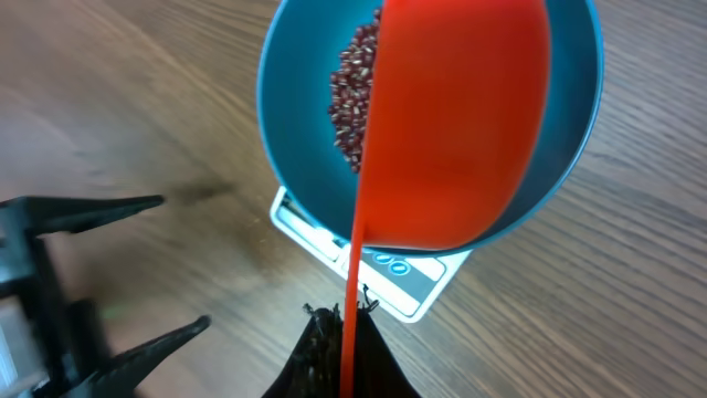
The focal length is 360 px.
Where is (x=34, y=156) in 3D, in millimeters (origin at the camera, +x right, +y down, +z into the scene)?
(-405, -52, 455)

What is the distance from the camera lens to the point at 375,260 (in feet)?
0.911

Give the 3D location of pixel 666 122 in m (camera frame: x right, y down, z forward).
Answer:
(0.193, -0.046, 0.217)

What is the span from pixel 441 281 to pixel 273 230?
15.7 cm

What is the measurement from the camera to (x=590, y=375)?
24.6 centimetres

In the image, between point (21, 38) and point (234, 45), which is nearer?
point (234, 45)

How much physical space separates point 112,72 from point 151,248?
0.648 ft

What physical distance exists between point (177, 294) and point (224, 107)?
0.677 ft

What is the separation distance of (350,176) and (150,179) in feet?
0.840

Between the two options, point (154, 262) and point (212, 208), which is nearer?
point (212, 208)

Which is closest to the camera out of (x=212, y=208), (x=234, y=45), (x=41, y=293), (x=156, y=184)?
(x=41, y=293)

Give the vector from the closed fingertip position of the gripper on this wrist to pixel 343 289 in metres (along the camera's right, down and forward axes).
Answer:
(-0.006, 0.044, 0.215)

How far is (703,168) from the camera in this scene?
213mm

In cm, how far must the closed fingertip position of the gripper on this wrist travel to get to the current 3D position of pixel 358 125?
16.4

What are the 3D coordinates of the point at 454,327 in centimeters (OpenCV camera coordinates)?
(8.1, 10.1, 27.7)

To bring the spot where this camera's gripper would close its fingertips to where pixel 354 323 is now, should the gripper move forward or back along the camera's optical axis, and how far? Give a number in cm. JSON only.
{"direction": "back", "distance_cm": 1.9}

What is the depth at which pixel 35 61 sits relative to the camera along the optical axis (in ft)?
1.431

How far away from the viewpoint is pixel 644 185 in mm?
224

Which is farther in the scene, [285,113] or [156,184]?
[156,184]

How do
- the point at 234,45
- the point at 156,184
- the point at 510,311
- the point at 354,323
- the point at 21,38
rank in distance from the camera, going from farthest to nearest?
the point at 21,38, the point at 156,184, the point at 234,45, the point at 510,311, the point at 354,323

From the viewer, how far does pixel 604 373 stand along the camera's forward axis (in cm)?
24.2

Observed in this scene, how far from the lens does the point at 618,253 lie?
0.233m

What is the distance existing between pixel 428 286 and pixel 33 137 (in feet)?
1.697

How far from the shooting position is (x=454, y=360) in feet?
0.918

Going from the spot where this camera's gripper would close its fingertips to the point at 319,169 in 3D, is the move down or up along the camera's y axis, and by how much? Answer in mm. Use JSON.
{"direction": "up", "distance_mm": 53}

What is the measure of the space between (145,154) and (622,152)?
1.392 ft

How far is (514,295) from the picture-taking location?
259 mm
